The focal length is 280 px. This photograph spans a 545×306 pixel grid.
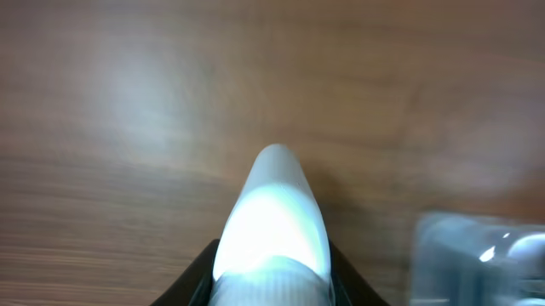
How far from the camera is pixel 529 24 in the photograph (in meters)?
0.24

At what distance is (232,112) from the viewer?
9.20 inches

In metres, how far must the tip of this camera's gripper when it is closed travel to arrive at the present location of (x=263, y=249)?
0.03

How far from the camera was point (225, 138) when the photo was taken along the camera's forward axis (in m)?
0.23

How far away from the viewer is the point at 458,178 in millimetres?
235

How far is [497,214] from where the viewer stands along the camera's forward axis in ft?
0.77

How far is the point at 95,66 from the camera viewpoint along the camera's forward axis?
0.23 meters

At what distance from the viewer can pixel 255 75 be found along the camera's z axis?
0.771 feet

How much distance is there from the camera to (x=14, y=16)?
0.23 metres

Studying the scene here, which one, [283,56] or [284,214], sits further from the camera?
[283,56]

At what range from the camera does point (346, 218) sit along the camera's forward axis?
0.763 feet

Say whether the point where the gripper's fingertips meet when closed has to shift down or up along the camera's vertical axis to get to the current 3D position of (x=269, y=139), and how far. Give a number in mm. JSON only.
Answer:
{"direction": "up", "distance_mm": 46}

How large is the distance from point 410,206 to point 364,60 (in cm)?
13.1

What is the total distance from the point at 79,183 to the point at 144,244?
0.07 metres

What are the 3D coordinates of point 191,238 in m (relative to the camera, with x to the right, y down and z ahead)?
(-0.069, 0.070, 0.230)

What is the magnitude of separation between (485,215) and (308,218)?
0.24 metres

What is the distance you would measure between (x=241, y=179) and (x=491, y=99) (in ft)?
0.75

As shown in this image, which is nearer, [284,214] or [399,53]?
[284,214]

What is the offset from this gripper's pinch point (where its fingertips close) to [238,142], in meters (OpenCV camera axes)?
(-0.029, -0.043, 0.138)

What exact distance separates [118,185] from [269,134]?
5.24 inches

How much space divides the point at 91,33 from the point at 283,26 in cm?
16.4

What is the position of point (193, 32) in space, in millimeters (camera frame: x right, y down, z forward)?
(-68, -104, 235)

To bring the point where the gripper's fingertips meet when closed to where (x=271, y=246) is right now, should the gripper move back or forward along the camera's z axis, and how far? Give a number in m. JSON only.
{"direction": "back", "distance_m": 0.026}

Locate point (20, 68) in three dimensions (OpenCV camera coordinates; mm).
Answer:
(-214, -73, 232)

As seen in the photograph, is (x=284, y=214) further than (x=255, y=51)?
No
